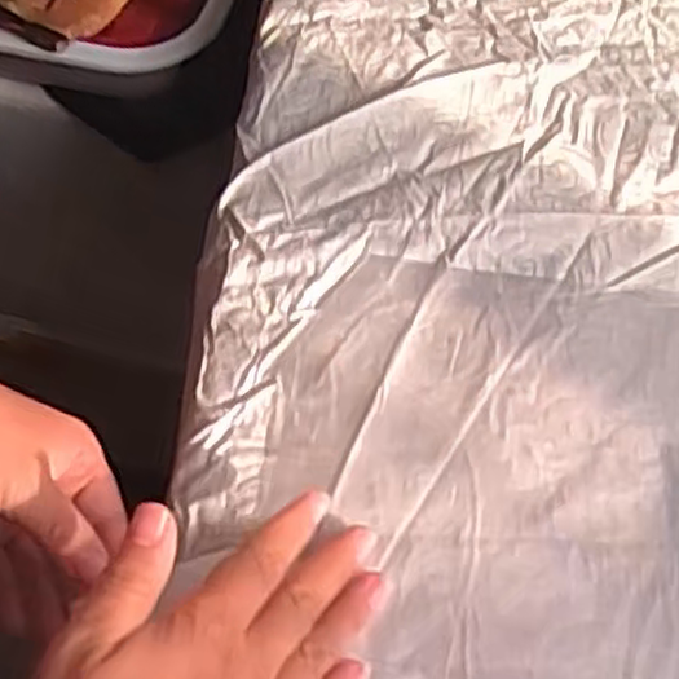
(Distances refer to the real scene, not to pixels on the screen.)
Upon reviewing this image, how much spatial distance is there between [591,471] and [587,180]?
0.521 ft

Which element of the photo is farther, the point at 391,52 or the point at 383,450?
the point at 391,52

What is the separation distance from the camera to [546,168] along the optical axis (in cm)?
49.6

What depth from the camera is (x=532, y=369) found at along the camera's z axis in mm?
438

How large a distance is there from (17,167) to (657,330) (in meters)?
0.521

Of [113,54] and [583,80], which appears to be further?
[113,54]

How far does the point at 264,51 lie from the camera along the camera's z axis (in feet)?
1.810

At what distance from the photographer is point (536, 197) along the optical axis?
0.484m

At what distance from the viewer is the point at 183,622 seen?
0.318 m

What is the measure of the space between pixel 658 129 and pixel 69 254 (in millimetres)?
498

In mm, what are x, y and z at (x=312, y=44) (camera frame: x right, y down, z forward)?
(-16, -169, 543)

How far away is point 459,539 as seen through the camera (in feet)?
1.307

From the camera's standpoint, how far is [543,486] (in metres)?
0.411

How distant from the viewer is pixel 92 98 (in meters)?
0.682

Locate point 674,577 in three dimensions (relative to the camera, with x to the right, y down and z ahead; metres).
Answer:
(0.133, 0.093, 0.399)

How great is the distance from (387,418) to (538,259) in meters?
0.114

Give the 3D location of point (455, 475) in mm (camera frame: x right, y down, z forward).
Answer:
(48, 55, 410)

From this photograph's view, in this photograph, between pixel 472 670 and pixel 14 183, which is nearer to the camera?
pixel 472 670

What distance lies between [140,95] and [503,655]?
0.458m

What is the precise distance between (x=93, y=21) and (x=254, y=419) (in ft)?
1.036

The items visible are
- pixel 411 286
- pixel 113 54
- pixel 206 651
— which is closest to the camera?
pixel 206 651

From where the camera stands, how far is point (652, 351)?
448 mm

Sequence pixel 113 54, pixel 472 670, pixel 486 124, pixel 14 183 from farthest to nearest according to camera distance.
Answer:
pixel 14 183
pixel 113 54
pixel 486 124
pixel 472 670
